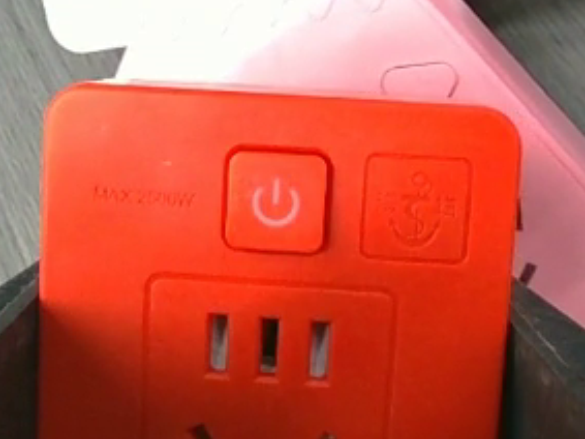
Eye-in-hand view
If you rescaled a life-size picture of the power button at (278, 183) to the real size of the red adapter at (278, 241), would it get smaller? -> no
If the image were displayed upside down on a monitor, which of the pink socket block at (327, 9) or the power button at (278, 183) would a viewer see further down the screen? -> the pink socket block
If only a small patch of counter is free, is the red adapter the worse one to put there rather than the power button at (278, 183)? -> yes
